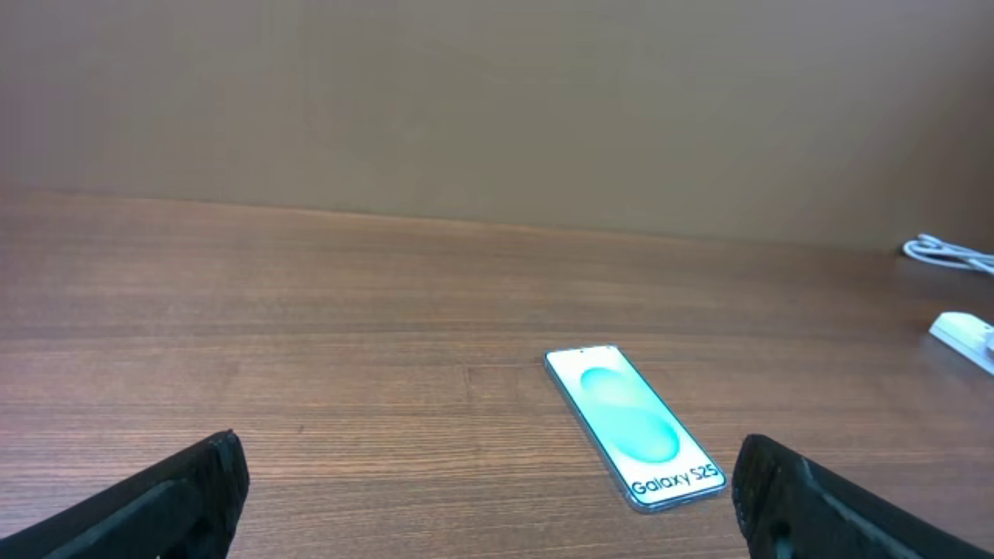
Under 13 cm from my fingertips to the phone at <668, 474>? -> No
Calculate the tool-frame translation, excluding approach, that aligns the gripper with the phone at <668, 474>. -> Right by 10.8 cm; down by 17.6 cm
